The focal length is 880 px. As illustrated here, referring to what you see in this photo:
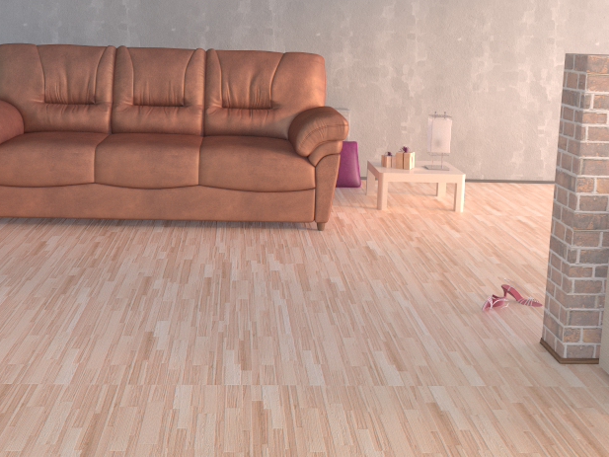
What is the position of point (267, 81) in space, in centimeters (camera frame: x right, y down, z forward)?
(-23, -91, 536)

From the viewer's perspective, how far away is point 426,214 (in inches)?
214

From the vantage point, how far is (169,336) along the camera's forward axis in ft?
10.5

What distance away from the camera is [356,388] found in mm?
2795

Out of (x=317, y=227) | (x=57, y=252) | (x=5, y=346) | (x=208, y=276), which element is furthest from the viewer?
(x=317, y=227)

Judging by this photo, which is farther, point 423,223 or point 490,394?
point 423,223

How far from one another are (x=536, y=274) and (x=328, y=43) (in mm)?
2845

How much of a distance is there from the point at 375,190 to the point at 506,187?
1.06 meters

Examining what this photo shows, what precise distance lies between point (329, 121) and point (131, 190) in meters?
1.14

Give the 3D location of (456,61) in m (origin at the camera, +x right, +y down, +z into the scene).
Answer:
(1.13, -1.24, 6.45)

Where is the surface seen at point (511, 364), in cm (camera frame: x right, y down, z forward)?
(71, 46, 304)

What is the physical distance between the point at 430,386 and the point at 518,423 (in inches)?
13.1

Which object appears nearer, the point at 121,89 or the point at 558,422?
the point at 558,422

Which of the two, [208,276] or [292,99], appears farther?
[292,99]

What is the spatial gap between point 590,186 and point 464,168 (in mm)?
3734

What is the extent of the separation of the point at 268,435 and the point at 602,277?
1.31 meters

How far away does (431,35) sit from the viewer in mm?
6392

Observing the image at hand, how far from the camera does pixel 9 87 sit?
5.24 meters

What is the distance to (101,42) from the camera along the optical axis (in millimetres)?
6223

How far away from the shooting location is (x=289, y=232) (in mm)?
4827

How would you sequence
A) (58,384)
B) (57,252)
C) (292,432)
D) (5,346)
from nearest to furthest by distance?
(292,432) < (58,384) < (5,346) < (57,252)

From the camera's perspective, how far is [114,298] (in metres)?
3.58

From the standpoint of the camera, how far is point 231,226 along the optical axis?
492 centimetres
